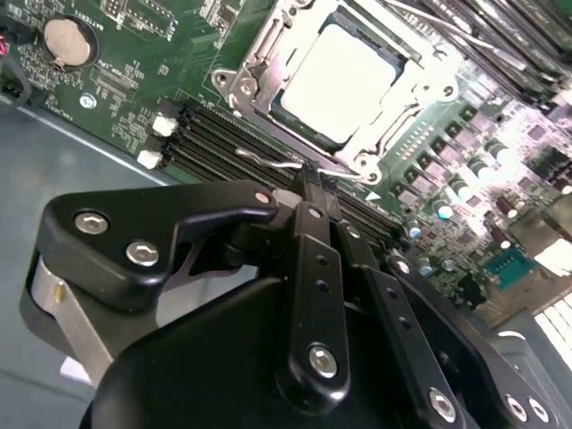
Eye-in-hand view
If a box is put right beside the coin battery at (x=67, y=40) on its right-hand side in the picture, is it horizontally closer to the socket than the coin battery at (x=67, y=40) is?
yes
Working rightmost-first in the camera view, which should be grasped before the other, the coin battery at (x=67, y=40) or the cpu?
the cpu
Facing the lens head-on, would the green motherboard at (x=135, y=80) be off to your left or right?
right
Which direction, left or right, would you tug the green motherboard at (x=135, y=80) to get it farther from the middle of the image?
left
